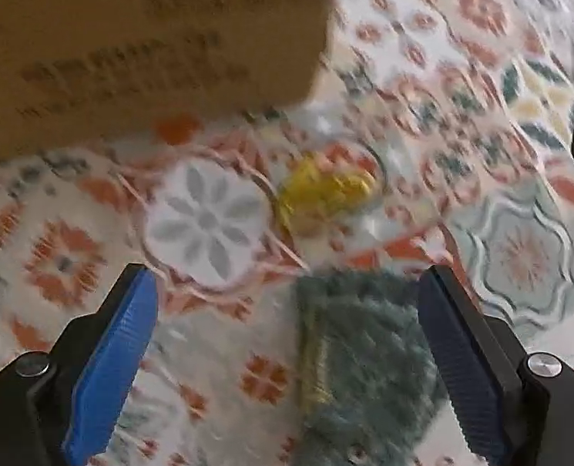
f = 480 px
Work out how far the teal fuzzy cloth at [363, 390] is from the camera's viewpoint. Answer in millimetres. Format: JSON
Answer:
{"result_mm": 235}
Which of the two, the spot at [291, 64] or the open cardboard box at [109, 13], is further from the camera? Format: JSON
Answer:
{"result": "spot at [291, 64]"}
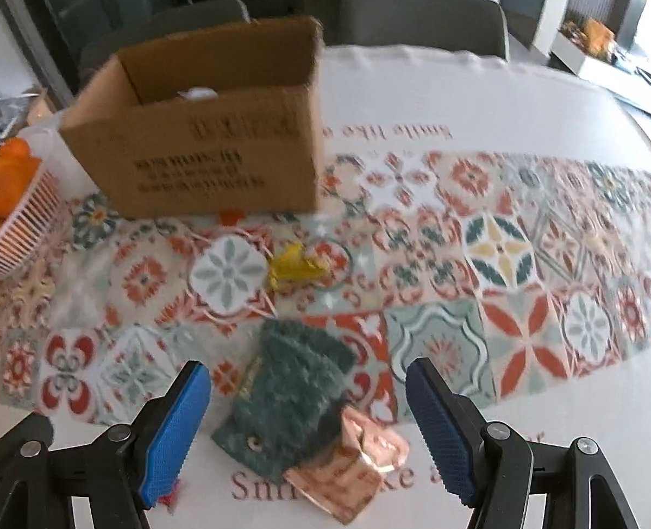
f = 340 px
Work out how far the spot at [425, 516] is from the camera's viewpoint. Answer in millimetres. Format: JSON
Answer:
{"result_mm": 205}
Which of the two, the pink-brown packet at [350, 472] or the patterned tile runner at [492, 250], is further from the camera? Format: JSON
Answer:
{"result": "patterned tile runner"}
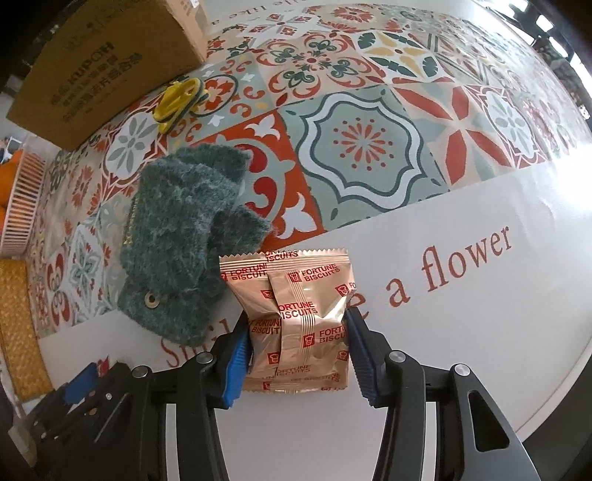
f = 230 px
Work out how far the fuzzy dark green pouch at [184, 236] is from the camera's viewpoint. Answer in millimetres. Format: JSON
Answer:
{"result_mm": 109}
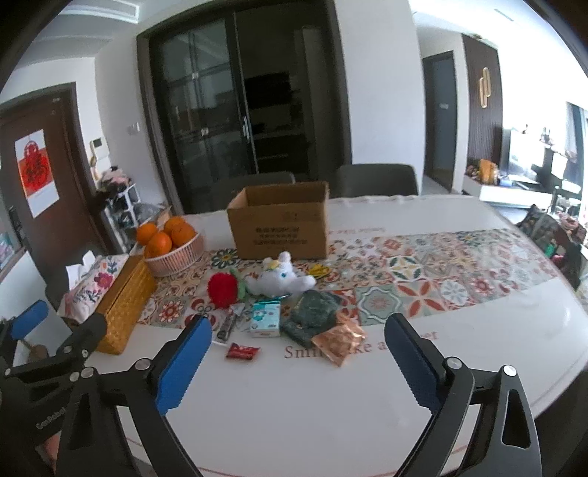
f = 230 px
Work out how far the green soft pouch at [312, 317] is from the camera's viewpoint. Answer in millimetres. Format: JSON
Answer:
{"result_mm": 384}
